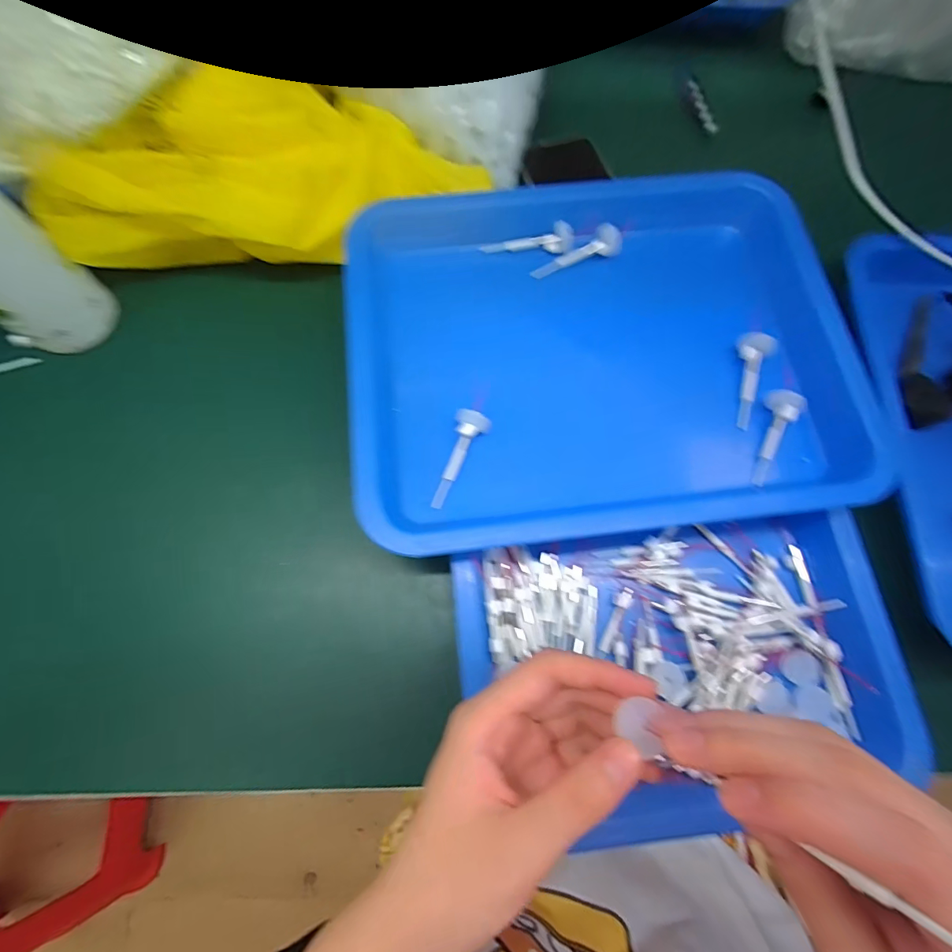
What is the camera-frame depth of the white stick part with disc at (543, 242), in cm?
34.6
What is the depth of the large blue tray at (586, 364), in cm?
32.6
